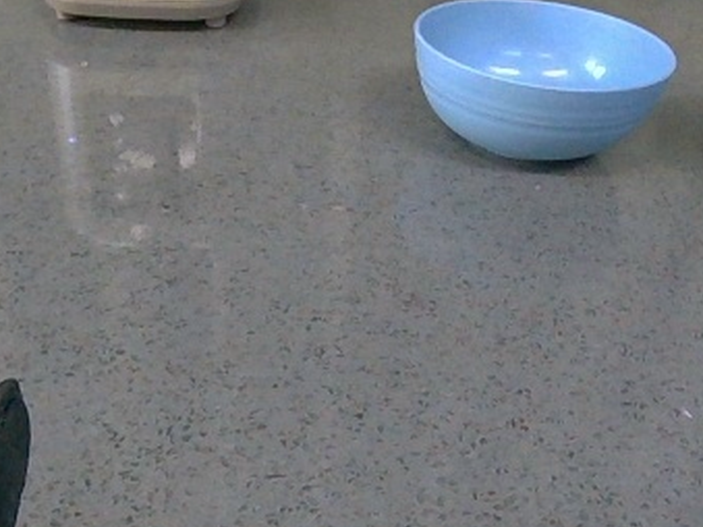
* **farther from camera (the surface at (689, 123) vs the surface at (191, 148)):** surface at (689, 123)
* **depth reading for the surface at (573, 478) (metres):** 0.26
* **camera depth of the surface at (254, 301) (metres):** 0.32
